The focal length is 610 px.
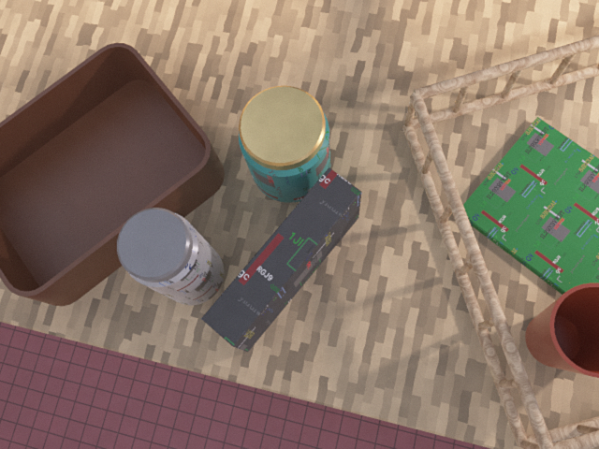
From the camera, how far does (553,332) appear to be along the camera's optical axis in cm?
45.9

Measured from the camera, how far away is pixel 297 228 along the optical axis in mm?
507

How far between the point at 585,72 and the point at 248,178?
34.6 cm

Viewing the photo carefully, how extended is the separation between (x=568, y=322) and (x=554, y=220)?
9.3 centimetres

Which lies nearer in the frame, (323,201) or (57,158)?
(323,201)

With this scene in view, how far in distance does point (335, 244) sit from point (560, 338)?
0.708ft

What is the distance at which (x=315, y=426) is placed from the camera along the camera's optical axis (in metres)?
1.291

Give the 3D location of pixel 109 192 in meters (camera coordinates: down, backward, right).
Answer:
(-0.033, -0.615, -0.194)

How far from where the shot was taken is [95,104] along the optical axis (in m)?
0.638

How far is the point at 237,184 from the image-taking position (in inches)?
24.05

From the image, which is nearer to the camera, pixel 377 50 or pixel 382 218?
pixel 382 218

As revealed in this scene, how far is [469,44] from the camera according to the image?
0.633 meters

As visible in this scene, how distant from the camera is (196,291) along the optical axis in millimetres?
524

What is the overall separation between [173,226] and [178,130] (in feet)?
0.648

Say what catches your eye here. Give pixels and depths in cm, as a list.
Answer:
- bin (80,175): 62.2 cm
- jar (284,142): 50.8 cm
- box (285,262): 50.0 cm
- cup (591,332): 53.0 cm

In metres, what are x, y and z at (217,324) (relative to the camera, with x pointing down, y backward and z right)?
(0.081, -0.490, -0.067)

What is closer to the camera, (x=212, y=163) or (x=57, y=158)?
(x=212, y=163)

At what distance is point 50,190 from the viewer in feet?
2.032
